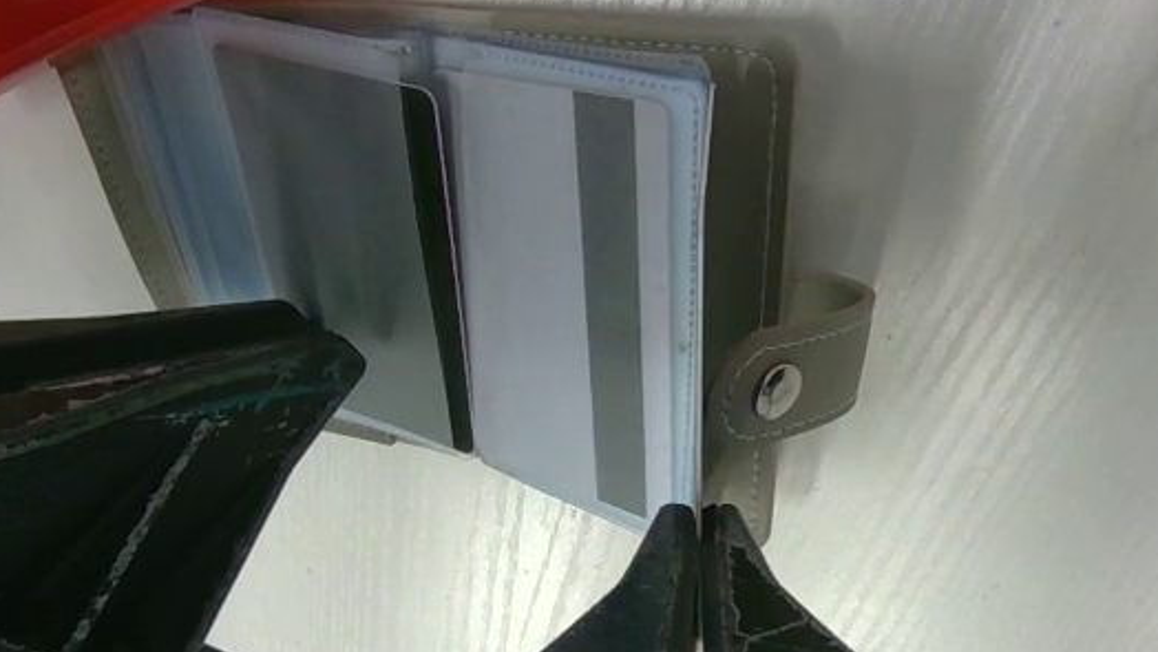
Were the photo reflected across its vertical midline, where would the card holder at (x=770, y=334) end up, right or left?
left
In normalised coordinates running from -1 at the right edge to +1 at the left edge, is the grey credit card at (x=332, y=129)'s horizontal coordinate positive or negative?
positive
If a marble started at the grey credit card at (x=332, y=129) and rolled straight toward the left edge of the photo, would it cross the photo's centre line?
no
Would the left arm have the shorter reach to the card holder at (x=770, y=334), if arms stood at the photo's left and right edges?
no
